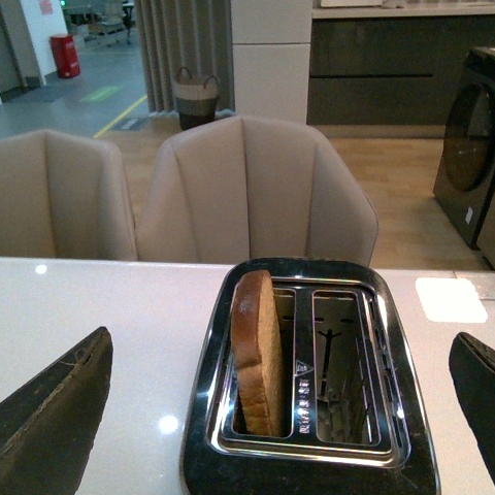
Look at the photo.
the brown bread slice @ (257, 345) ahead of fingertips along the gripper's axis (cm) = 12.8
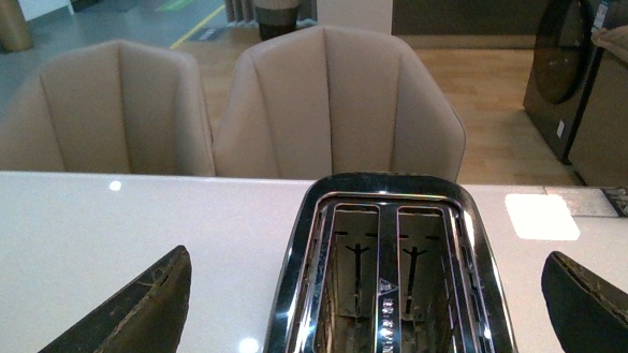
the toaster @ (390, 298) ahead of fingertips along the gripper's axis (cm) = 12.8
